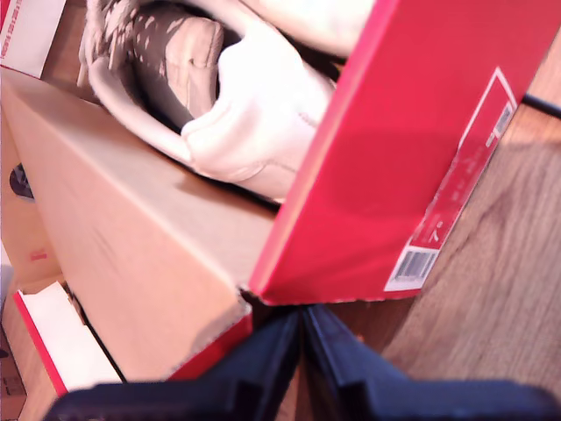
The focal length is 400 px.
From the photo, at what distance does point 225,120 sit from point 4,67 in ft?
0.876

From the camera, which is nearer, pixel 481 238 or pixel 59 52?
pixel 481 238

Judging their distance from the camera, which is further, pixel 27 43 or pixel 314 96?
pixel 27 43

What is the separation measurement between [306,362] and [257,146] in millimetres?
81

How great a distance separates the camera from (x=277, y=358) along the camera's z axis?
0.089 metres

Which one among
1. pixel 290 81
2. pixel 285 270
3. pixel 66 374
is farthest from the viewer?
pixel 66 374

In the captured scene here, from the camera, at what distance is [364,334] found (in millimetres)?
197

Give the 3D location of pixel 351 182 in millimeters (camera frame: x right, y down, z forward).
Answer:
(16, -9, 102)

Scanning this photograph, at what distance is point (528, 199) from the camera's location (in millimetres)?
163

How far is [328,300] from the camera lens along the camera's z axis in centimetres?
12.0

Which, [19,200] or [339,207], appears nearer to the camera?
[339,207]

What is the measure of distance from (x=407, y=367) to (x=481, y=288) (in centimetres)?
4.9

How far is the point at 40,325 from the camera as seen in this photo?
0.346m

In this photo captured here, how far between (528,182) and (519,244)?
0.084ft

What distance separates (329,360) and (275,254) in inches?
1.06

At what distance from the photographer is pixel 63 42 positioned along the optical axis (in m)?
0.329

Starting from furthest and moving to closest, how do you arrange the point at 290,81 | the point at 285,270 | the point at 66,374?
the point at 66,374
the point at 290,81
the point at 285,270

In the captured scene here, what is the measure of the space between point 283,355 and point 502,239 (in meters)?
0.118

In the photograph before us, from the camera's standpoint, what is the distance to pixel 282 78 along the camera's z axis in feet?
0.492

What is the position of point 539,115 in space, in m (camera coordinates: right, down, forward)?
(0.103, -0.043, 0.165)

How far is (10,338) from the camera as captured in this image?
492mm

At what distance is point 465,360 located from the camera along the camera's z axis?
16.8cm

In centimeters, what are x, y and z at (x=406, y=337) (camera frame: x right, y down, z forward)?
(5.4, 5.5, 18.4)
